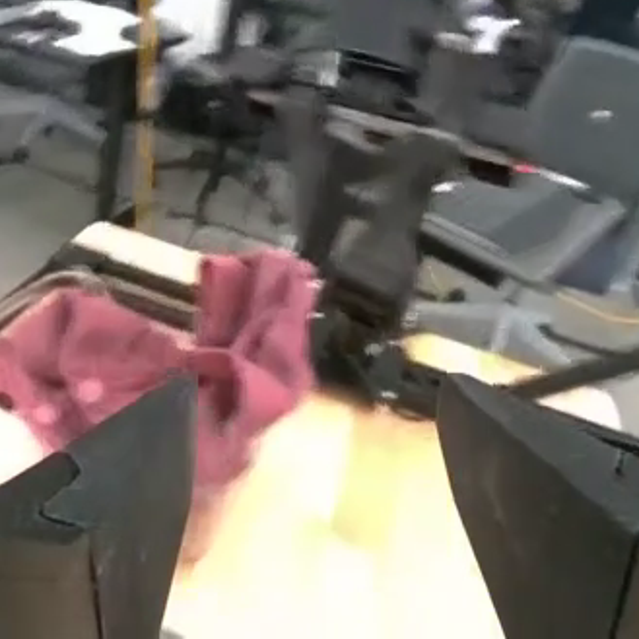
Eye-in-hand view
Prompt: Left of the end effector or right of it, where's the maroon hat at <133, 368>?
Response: The maroon hat at <133, 368> lies to the gripper's left.

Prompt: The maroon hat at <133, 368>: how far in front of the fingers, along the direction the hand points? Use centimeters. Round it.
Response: The forward distance from the fingertips along the gripper's pointing direction to the maroon hat at <133, 368> is 33 centimeters.

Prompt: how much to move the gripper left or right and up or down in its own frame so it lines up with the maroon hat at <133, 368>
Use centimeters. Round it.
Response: The alignment correction needed for the maroon hat at <133, 368> in the gripper frame is 11 centimeters to the left and 16 centimeters down.

